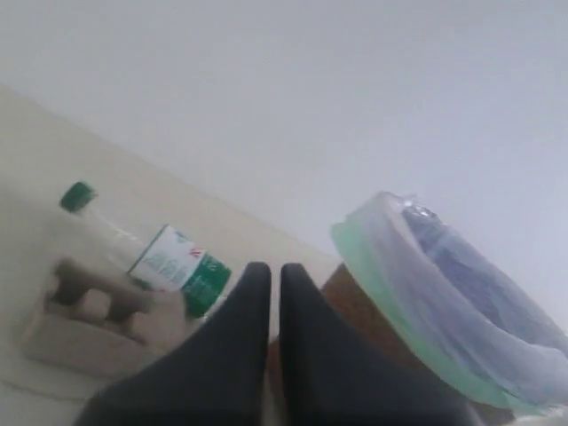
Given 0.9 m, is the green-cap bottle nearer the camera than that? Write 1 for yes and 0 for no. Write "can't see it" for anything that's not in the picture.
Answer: 1
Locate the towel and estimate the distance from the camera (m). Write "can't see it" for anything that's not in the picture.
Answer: can't see it
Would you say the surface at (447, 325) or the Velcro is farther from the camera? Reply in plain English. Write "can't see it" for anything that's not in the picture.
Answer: can't see it
